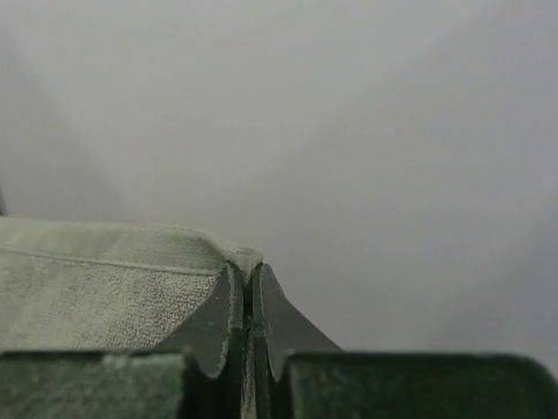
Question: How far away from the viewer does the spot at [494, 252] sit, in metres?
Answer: 0.58 metres

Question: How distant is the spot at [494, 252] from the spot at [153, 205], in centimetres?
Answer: 52 centimetres

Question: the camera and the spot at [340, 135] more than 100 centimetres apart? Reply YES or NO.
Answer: NO

